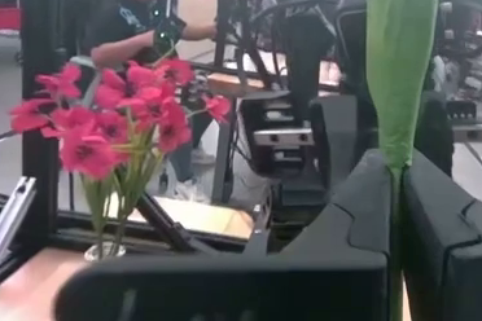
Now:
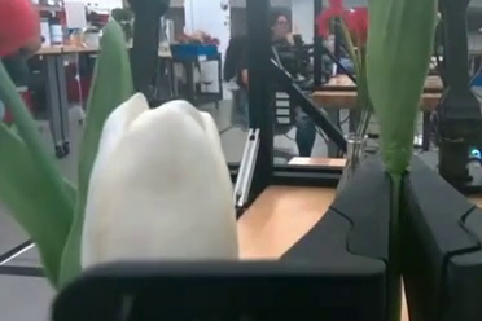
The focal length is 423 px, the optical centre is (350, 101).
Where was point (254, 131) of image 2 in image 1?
[27, 180]
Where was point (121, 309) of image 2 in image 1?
on the gripper
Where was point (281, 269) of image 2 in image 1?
on the gripper
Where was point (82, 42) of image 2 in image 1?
out of view
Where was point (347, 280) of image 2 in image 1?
on the gripper
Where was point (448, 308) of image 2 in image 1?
on the gripper
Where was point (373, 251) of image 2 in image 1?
on the gripper
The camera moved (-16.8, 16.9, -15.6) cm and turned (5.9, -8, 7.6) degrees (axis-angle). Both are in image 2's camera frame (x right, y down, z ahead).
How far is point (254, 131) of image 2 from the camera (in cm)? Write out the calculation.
Match in image 1: (27, 180)
Lens distortion: small
Corrected for the turn = (27, 180) rotated by (-5.9, 8, -7.6) degrees = (119, 253)
Shift in x = 119 - 254 = -135 px
Pixels from centre = 119 - 350 = -231 px
Depth = (focal length × move right - pixels from centre × move ahead) / shift = (423 × (-16.8) - (-231) × (-15.6)) / (-135) = (-7106.4 - 3603.6) / (-135) = -10710 / (-135) = 79.3 cm
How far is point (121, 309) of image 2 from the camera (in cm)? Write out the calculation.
Match in image 1: it moves with the camera, so can't triangulate
Estimated depth ≈ 3.4 cm
